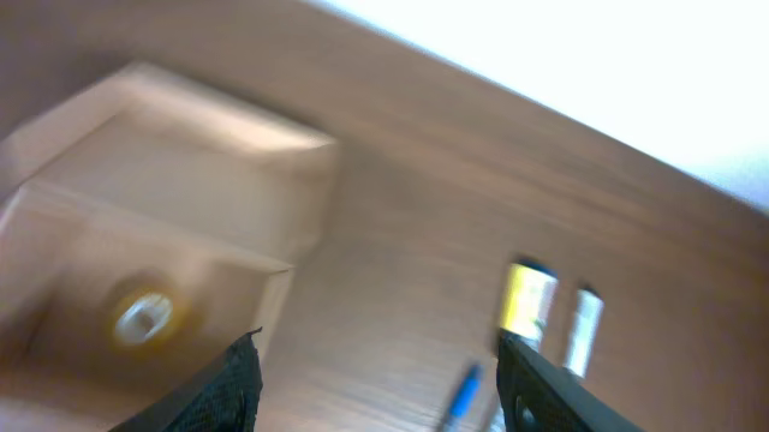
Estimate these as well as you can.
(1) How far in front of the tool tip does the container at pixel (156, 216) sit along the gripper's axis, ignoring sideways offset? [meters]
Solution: around 0.242 meters
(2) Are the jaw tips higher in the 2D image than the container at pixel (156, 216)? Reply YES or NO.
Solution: NO
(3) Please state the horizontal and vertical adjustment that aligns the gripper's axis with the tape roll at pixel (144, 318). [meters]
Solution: left 0.206 meters; down 0.150 meters
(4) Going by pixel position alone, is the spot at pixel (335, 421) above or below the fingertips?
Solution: below
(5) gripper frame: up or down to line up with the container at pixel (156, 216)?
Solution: down
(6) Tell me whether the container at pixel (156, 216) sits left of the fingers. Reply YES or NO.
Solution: YES
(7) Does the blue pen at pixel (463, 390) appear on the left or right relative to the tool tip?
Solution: right
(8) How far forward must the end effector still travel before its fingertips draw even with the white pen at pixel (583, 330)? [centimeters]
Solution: around 28.2 centimeters
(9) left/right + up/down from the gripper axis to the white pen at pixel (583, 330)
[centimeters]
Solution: right 23.2 centimeters; down 23.7 centimeters
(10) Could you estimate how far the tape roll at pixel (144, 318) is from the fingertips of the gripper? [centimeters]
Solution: around 32.1 centimeters
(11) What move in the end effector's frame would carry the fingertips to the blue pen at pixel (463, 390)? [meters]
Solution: right 0.084 meters; down 0.263 meters; forward 0.220 meters
